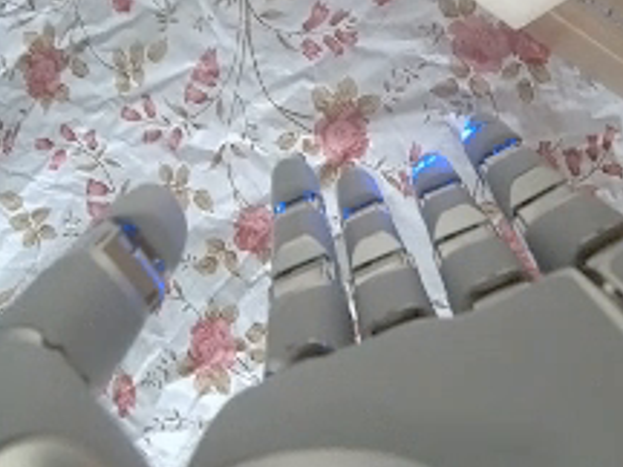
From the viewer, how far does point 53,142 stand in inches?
27.81

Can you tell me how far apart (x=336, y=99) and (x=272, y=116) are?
6.5 centimetres

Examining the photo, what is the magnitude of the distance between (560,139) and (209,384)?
0.415m

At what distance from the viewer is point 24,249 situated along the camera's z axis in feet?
2.439

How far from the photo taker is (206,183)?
0.670 metres

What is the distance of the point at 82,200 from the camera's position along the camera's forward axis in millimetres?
715

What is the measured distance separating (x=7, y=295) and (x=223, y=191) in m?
0.283

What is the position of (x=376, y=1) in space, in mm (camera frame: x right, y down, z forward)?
(65, -208, 607)

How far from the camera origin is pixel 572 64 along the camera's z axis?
1.892 ft

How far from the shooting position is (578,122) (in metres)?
0.591

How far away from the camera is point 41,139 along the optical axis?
2.327 ft

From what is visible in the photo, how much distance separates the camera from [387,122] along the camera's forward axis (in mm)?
611

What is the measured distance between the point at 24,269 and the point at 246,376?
0.904ft

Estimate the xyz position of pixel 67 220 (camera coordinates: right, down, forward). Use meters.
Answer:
(-0.255, -0.017, 0.725)

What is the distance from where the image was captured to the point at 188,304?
688 mm

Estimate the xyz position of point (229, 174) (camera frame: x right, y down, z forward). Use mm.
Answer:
(-79, -57, 661)

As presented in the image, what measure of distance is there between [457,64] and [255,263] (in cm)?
26.8
